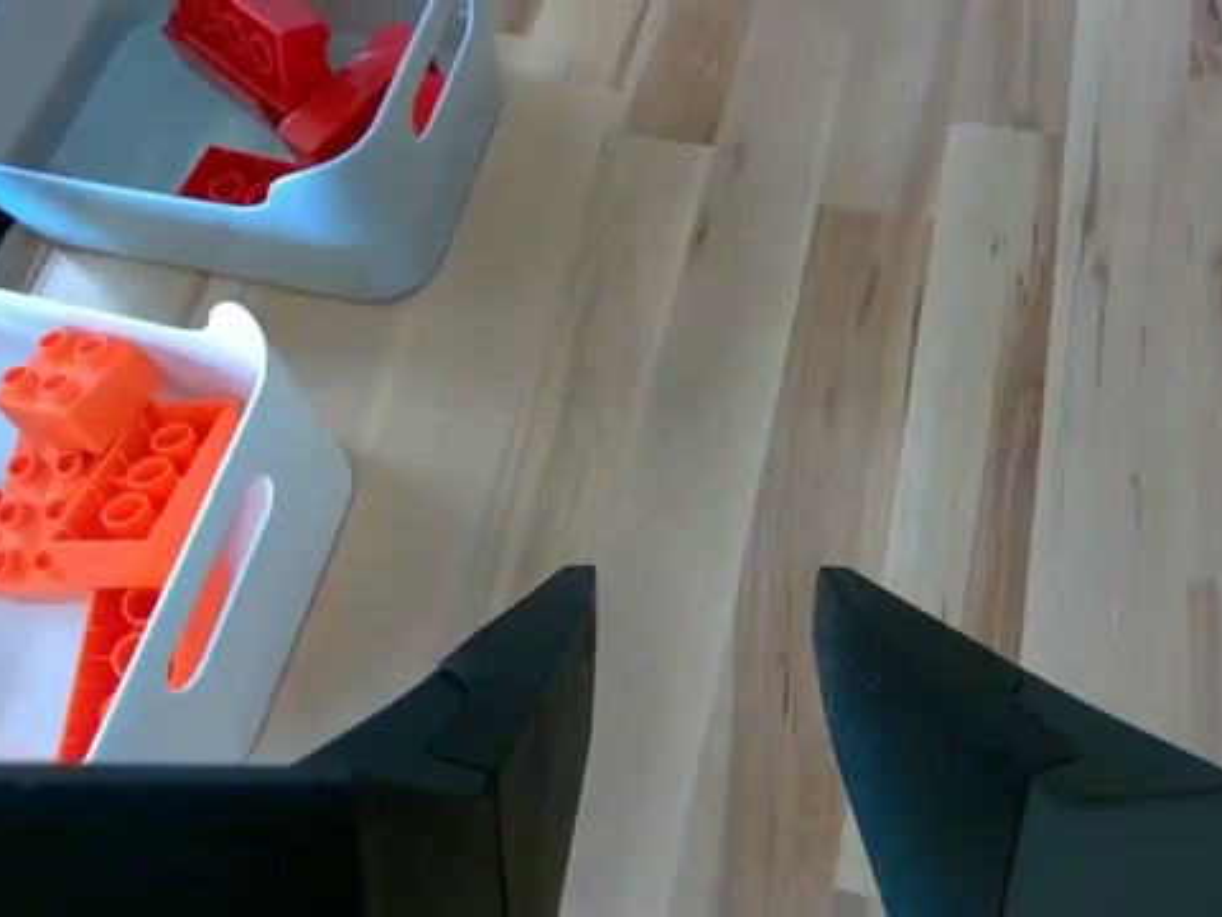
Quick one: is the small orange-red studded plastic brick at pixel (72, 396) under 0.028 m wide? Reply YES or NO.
NO
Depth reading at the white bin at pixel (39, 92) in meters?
0.327 m
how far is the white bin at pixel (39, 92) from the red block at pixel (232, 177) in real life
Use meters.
0.102 m
